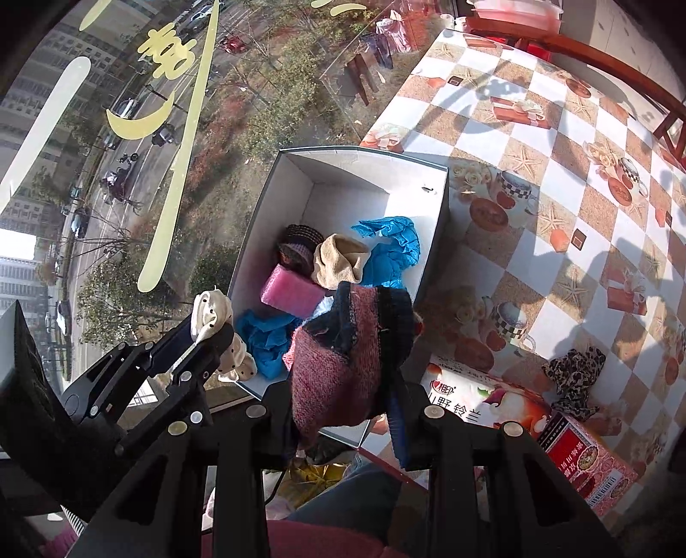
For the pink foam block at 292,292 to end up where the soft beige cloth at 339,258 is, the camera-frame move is 56 mm right, 37 mm up and 25 mm back.
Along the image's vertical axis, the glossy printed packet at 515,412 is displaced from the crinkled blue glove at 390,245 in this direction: down.
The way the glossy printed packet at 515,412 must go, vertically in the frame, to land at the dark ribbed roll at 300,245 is up.
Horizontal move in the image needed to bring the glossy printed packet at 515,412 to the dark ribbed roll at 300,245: left.
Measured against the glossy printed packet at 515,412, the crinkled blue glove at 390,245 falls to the left in the image.
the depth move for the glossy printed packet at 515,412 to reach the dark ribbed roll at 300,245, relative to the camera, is farther
